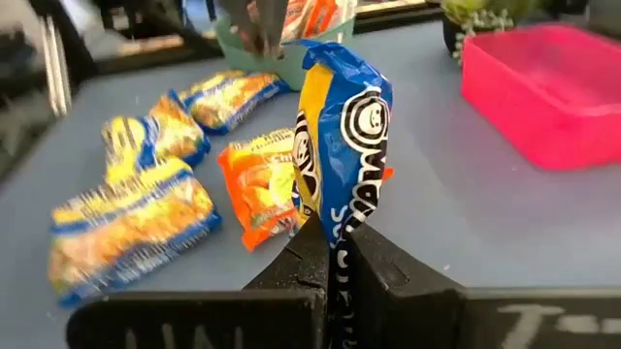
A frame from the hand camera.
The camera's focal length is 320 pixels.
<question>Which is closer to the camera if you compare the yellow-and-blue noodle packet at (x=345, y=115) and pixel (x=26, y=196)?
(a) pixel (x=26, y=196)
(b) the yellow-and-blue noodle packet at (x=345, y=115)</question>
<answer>b</answer>
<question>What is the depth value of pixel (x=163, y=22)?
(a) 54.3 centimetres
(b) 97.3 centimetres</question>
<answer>a</answer>
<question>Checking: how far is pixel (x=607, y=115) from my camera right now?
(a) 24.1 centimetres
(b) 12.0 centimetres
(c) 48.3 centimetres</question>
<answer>a</answer>
